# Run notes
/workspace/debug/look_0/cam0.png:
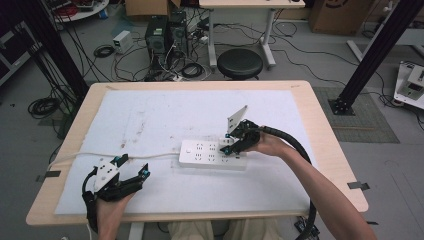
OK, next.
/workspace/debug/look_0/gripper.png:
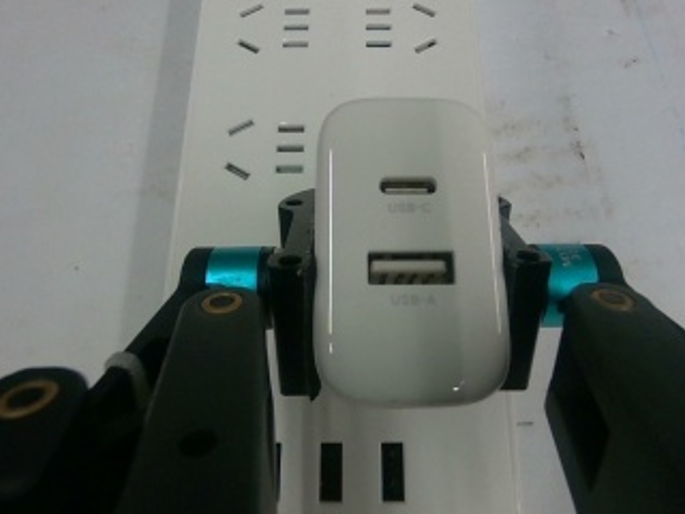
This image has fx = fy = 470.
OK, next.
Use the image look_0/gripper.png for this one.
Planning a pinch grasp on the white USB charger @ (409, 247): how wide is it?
1.3 inches

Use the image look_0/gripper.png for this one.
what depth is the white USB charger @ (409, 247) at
3.4 inches

